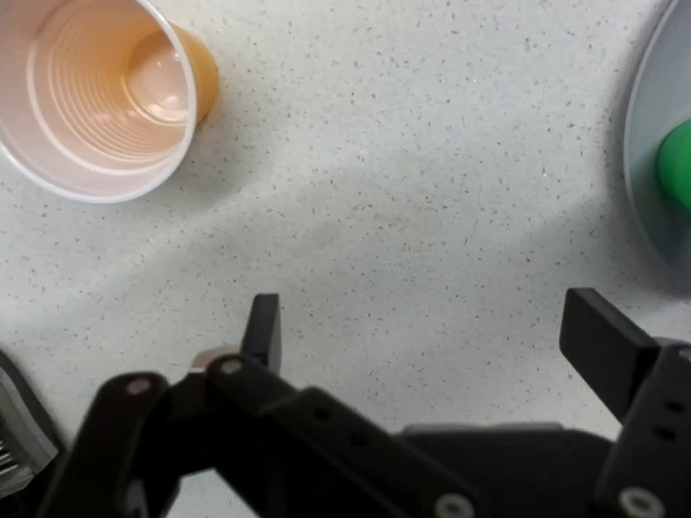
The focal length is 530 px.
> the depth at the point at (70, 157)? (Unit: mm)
About 245 mm.
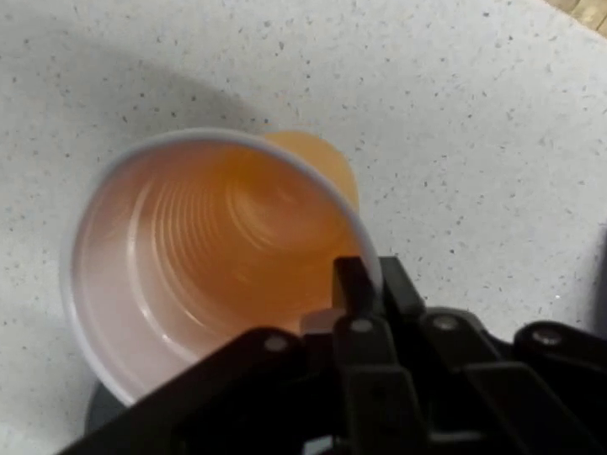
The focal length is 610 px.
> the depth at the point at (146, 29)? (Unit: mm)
About 296 mm.
